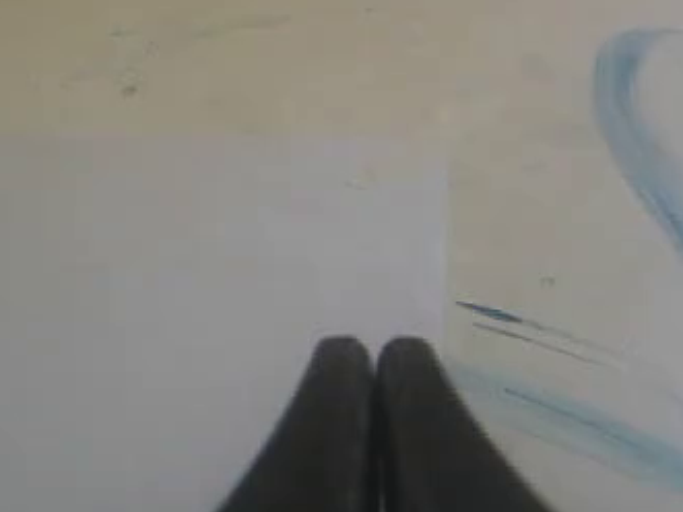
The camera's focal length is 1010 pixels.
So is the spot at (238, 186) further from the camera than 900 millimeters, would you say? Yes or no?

no

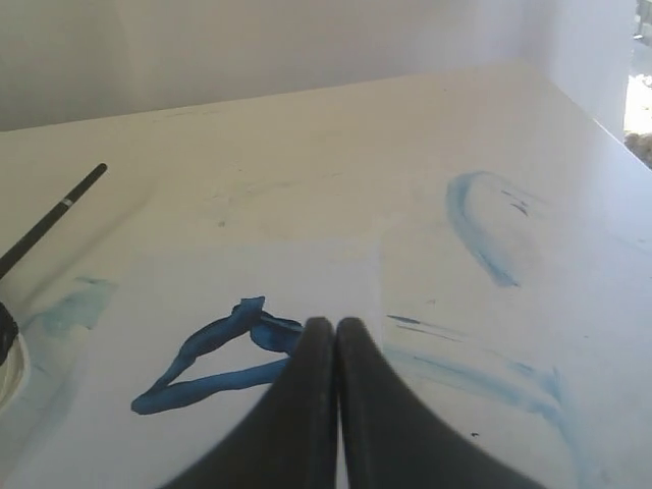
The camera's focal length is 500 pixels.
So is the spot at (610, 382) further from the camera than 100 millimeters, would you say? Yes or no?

yes

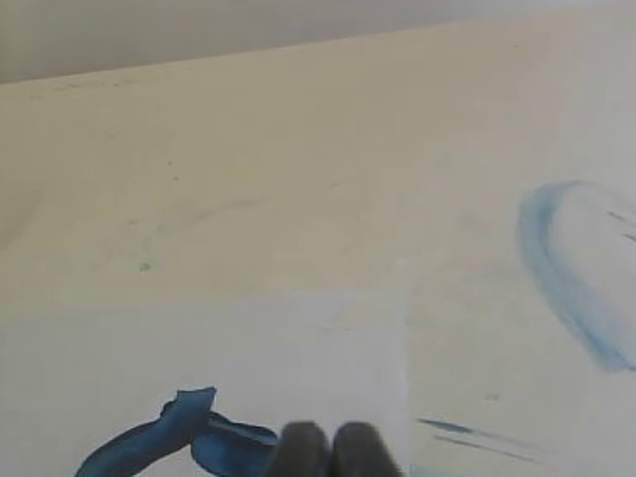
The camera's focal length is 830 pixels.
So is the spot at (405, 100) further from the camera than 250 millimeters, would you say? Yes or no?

yes

